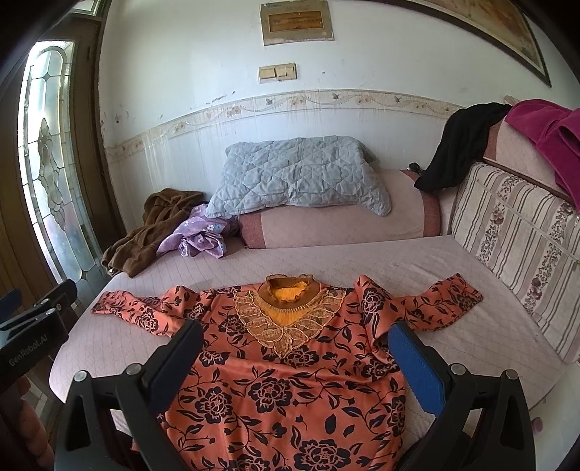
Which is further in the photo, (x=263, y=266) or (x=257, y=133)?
(x=257, y=133)

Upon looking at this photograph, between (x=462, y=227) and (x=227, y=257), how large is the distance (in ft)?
2.863

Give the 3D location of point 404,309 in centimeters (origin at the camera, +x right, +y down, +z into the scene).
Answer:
(21.8, 11.0, 39.2)

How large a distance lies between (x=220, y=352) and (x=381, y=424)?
325 mm

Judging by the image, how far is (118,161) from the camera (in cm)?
90.8

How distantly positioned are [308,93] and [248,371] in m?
1.027

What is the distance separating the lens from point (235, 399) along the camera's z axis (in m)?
0.300

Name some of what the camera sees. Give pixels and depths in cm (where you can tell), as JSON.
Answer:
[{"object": "pink bolster", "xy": [336, 225], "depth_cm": 76.2}, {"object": "pink bed", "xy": [417, 261], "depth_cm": 62.2}, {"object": "striped cushion", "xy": [518, 238]}, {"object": "grey quilted pillow", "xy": [296, 177], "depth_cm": 68.9}]

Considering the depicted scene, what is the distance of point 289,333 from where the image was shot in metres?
0.436

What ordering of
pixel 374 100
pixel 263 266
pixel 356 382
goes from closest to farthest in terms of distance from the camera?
1. pixel 356 382
2. pixel 263 266
3. pixel 374 100

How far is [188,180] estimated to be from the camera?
1.003m

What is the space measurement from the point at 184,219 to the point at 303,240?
0.509 meters

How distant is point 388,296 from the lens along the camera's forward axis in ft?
1.396

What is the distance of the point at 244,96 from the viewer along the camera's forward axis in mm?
801

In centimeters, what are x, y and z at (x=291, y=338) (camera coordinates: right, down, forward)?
(-0.4, 16.9, 42.1)

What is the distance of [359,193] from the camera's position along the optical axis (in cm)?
69.1

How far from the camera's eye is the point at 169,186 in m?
1.018

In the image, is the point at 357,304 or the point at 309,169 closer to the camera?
the point at 357,304
